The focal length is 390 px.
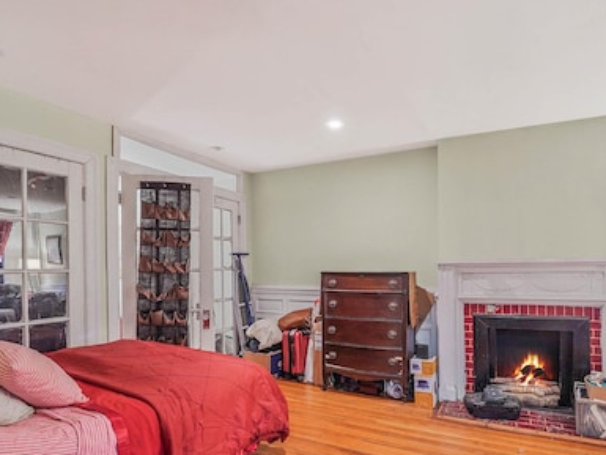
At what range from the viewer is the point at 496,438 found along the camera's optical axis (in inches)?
105

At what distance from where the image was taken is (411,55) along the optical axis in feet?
7.73

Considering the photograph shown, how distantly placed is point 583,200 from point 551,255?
53 cm

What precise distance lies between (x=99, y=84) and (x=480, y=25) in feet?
7.98

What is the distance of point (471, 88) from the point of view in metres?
2.72

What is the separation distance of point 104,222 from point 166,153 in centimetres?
112

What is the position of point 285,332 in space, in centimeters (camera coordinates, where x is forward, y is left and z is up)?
(440, 18, -122)

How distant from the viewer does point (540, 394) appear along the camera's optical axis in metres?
3.10

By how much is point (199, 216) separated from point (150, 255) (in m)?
0.57

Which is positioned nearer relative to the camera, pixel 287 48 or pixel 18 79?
pixel 287 48

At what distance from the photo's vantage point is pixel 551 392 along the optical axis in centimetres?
309

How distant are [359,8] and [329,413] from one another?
300cm

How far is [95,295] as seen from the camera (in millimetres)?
3365

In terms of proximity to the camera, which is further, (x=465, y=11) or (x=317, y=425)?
(x=317, y=425)

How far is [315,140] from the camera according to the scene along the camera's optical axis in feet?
12.9

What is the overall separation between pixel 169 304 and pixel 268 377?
1727 millimetres

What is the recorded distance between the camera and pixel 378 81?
2.68 metres

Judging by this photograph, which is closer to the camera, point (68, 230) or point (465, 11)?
point (465, 11)

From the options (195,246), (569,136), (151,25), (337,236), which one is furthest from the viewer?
(337,236)

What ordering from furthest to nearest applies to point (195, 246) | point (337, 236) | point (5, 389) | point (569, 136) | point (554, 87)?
point (337, 236), point (195, 246), point (569, 136), point (554, 87), point (5, 389)

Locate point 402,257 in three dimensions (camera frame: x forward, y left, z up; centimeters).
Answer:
(422, -112, -35)

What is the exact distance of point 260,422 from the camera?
7.43ft

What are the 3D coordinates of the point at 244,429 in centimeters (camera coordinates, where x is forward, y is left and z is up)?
(213, 32, -114)
